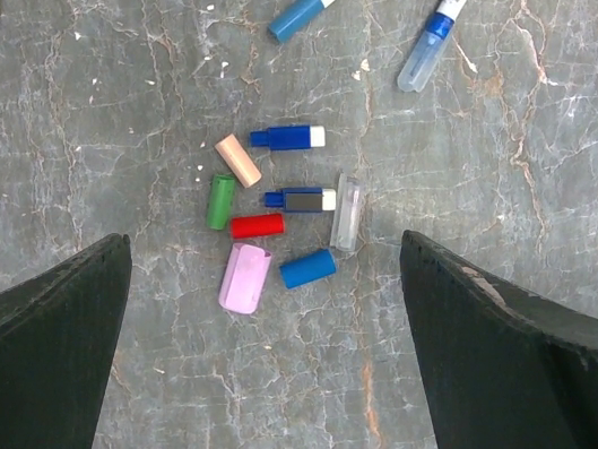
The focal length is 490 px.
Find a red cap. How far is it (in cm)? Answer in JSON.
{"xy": [263, 225], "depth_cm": 28.4}
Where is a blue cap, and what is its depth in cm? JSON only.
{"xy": [313, 266], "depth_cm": 28.5}
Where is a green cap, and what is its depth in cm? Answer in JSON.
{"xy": [224, 181], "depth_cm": 27.7}
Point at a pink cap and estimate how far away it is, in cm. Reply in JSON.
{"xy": [247, 268], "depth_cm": 28.1}
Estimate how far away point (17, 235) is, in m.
0.30
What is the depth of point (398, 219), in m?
0.29
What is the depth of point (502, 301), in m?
0.09
